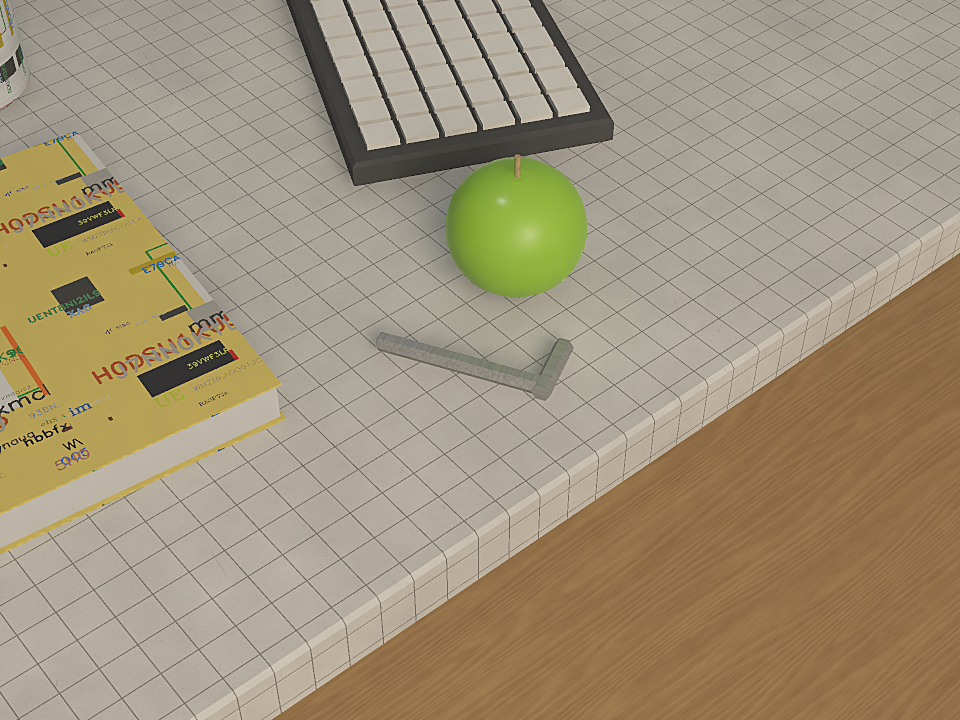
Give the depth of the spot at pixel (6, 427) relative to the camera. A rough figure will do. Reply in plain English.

Around 58 cm.

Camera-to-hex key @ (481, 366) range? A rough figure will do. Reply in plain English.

62 cm, roughly.

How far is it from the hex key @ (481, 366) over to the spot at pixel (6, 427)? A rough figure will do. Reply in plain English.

Roughly 19 cm.

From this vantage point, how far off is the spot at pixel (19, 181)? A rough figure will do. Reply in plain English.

The depth is 68 cm.

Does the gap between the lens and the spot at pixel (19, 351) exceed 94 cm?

no

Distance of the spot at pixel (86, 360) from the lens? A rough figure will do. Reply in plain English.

Roughly 60 cm from the viewpoint.

